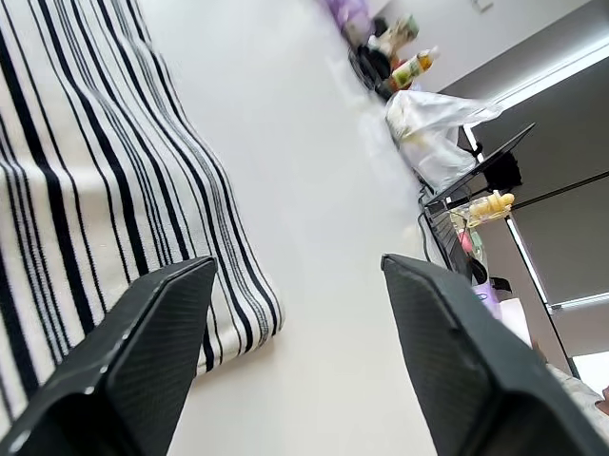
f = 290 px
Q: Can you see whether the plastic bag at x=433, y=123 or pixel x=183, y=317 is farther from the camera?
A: The plastic bag at x=433, y=123 is the more distant one.
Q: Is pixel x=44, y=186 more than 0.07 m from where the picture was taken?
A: yes
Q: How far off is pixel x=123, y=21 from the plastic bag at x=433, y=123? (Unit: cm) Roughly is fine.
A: I'd say 66 cm.
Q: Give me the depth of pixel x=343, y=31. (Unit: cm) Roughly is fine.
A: That's 65 cm.
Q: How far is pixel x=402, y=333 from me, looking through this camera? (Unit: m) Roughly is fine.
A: Approximately 0.09 m.
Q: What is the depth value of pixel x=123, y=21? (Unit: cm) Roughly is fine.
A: Close to 16 cm.
